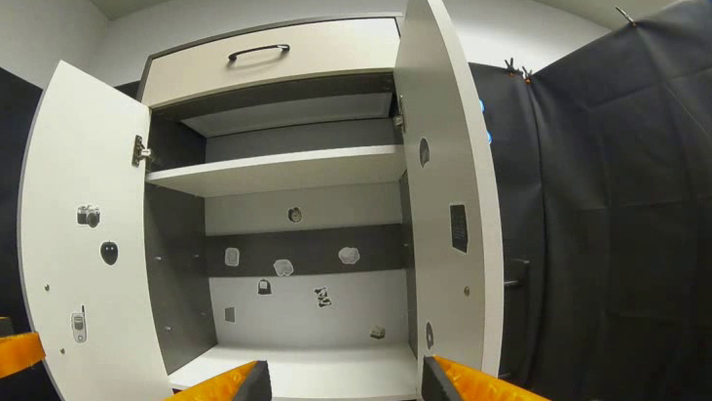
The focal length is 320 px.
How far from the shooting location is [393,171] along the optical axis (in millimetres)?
674

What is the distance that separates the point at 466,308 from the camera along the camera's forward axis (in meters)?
0.24

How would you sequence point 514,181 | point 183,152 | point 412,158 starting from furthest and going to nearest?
1. point 514,181
2. point 183,152
3. point 412,158

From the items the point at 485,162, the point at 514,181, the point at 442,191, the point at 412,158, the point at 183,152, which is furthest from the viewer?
the point at 514,181

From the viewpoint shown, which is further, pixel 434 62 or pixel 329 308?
pixel 329 308

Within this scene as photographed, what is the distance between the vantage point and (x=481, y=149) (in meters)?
0.22

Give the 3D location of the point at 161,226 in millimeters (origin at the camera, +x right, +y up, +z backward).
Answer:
(-413, -57, -572)

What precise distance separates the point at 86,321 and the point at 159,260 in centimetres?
26.3

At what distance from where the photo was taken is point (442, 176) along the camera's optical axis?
303 millimetres

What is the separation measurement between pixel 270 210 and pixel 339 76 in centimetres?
44.1

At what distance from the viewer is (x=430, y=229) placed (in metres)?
0.37

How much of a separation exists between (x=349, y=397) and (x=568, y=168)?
111.5 centimetres

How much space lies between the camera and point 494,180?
216mm

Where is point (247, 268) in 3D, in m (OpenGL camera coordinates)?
(-0.287, -0.203, -0.777)

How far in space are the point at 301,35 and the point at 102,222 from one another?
1.707 ft

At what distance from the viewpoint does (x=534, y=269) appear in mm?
1062

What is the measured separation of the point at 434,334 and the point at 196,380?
49.9cm

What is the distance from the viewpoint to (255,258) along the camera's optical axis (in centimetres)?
78.3

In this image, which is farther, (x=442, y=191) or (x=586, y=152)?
(x=586, y=152)

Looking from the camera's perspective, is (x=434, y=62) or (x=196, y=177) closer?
(x=434, y=62)

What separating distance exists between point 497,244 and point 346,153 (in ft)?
1.16

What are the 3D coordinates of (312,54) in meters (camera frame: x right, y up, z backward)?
(-0.077, 0.311, -0.524)

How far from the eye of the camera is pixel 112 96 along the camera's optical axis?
15.21 inches
